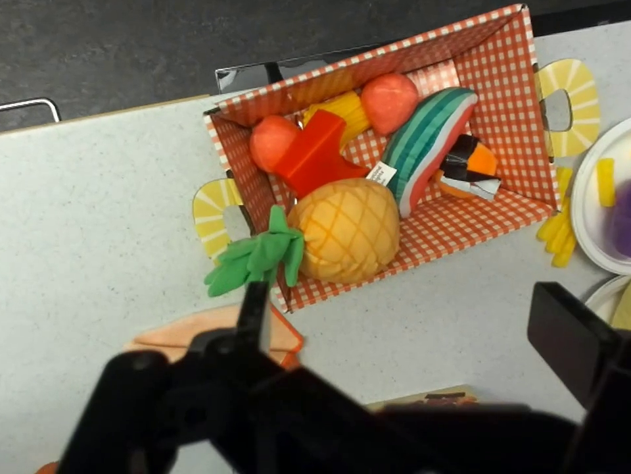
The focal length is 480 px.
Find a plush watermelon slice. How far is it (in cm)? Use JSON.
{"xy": [428, 145], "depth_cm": 43.0}
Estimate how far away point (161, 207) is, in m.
0.471
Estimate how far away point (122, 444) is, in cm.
8.5
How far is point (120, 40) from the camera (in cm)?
121.5
